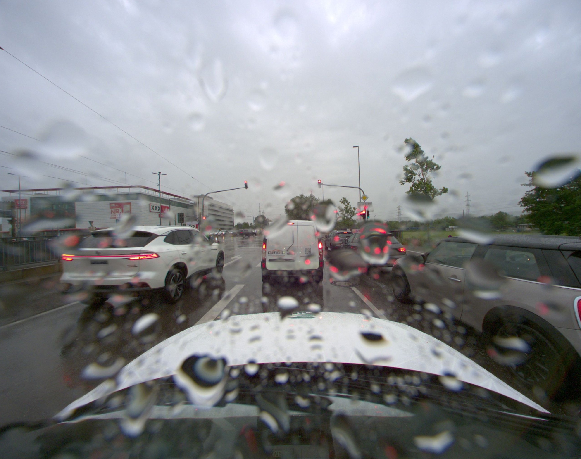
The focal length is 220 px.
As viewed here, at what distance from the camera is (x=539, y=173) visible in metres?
29.4

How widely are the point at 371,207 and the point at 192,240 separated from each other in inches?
804

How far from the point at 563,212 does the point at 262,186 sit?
40864mm

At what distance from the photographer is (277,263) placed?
5853 millimetres

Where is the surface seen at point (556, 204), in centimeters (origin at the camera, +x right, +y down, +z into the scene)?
(3310, -301, 2662)

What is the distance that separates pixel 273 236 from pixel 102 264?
3488mm

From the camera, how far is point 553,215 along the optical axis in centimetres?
2735

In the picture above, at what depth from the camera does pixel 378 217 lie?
888 inches

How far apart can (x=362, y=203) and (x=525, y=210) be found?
2629 cm

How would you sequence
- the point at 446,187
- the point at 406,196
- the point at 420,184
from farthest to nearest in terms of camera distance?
the point at 406,196, the point at 420,184, the point at 446,187

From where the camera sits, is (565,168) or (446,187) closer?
(446,187)

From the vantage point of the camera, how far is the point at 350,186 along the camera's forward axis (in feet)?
75.6

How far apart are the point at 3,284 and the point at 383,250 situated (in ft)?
36.1

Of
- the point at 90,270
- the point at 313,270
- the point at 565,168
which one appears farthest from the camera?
the point at 565,168

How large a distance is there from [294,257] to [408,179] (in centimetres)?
1494

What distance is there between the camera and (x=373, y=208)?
22762mm

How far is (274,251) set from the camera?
5.91m

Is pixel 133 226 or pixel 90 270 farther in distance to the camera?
pixel 133 226

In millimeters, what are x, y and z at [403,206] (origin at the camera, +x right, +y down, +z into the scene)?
(11171, -2197, 21576)

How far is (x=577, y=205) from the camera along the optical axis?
2489cm

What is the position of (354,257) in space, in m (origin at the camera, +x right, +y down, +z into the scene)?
(2.36, 1.03, 8.02)

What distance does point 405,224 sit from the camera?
21624 millimetres

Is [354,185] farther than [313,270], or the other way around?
[354,185]
